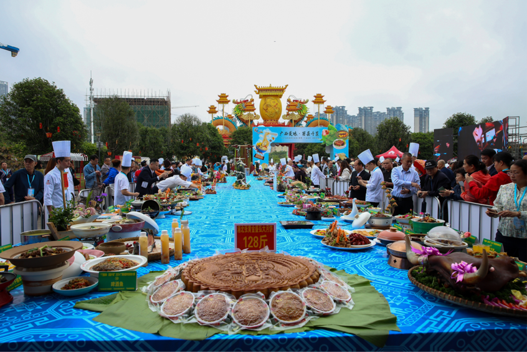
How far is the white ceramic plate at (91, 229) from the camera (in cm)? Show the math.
Edge pixels: (70, 229), (111, 226)
Physical size ≈ 37.9 cm
Apparent size = √((111 − 70)² + (229 − 226)²) = 41 px
Focal length ≈ 310 px
Distance from the camera = focal length × physical size ÷ apparent size = 310 × 37.9 ÷ 41 = 286.6 cm
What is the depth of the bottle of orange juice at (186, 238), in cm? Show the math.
Edge pixels: (184, 219), (187, 253)
Physical size ≈ 31.1 cm
Apparent size = √((187 − 184)² + (253 − 219)²) = 34 px
Distance from the camera = focal length × physical size ÷ apparent size = 310 × 31.1 ÷ 34 = 283.6 cm
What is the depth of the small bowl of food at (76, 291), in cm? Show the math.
Edge pixels: (52, 288), (97, 283)
Physical size ≈ 29.3 cm
Apparent size = √((97 − 52)² + (288 − 283)²) = 45 px
Distance from the camera = focal length × physical size ÷ apparent size = 310 × 29.3 ÷ 45 = 201.8 cm
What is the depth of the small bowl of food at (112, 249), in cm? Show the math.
Edge pixels: (96, 248), (125, 248)
Physical size ≈ 25.0 cm
Apparent size = 125 − 96 = 29 px
Distance from the camera = focal length × physical size ÷ apparent size = 310 × 25.0 ÷ 29 = 267.2 cm
